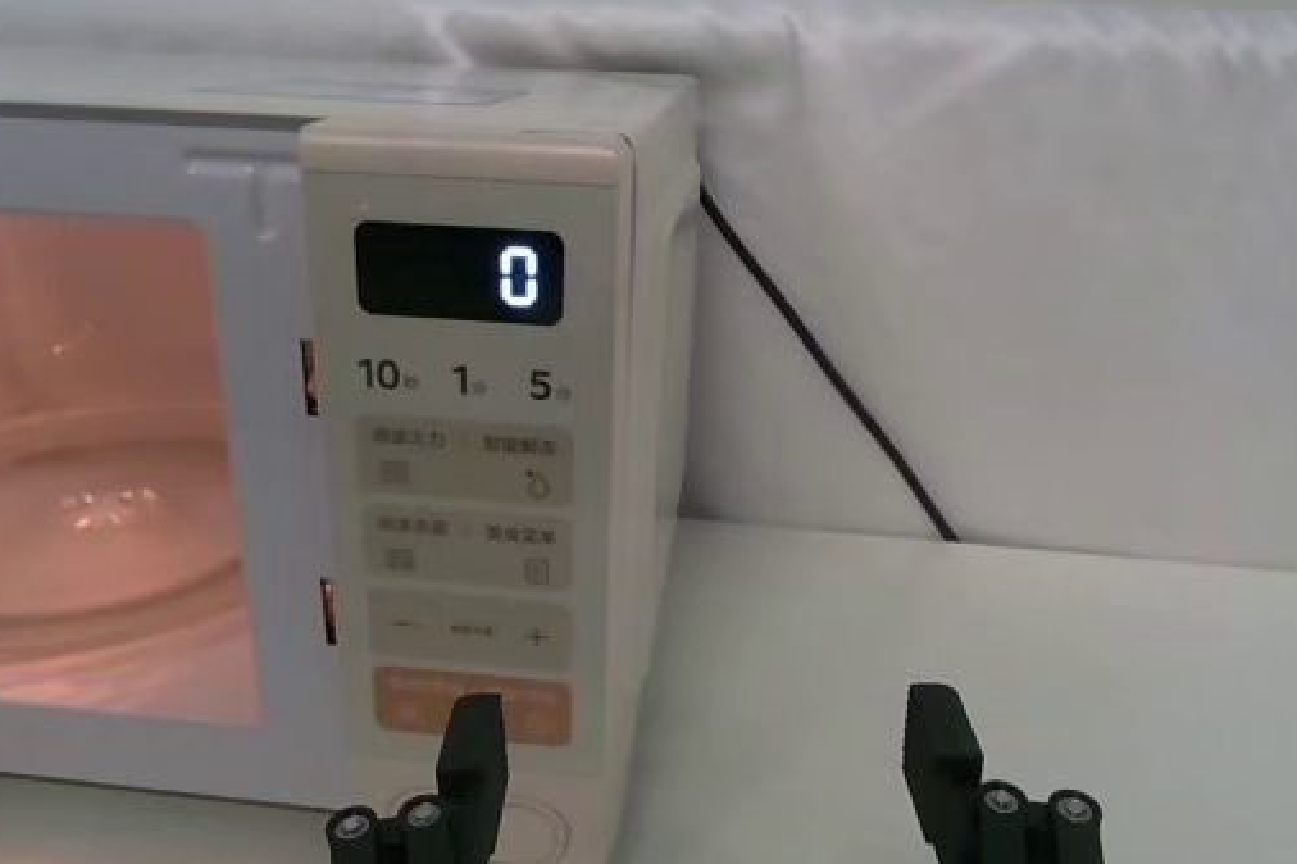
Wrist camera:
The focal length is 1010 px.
The display at (460, 273) measures 2.4 centimeters across.
The longest visible dimension of the display at (460, 273) is 5.3 centimeters.
From where the picture was taken, the display at (460, 273) is about 25.5 centimeters away.
